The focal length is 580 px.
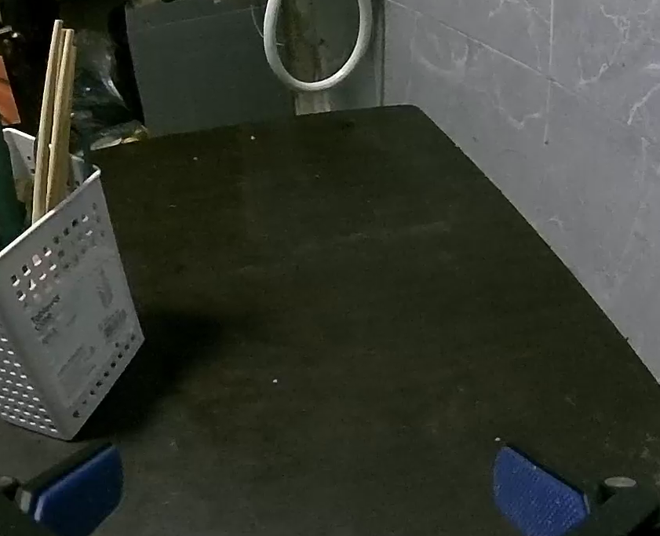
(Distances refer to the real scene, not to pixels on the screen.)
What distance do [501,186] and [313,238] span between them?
0.210 metres

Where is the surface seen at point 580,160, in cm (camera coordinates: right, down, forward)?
(19.7, -8.7, 42.7)

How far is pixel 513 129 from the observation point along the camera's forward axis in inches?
21.23

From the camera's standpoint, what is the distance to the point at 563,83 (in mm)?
426

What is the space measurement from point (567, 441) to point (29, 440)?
14.02 inches

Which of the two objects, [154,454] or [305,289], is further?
[305,289]

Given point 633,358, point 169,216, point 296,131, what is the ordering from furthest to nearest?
1. point 296,131
2. point 169,216
3. point 633,358

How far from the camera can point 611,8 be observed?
0.338 meters

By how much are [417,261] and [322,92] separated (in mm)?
637

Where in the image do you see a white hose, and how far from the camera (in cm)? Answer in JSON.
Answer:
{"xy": [365, 5], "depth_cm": 87.7}

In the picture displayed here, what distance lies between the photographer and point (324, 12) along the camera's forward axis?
3.172ft

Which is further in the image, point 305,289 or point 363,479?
point 305,289

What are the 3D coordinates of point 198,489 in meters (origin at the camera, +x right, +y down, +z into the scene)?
(-0.076, 0.129, 0.318)

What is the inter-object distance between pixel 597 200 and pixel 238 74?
111.0cm

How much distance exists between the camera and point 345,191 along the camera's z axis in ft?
2.019

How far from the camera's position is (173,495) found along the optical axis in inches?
12.37

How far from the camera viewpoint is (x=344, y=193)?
2.004 feet

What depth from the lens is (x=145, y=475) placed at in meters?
0.328
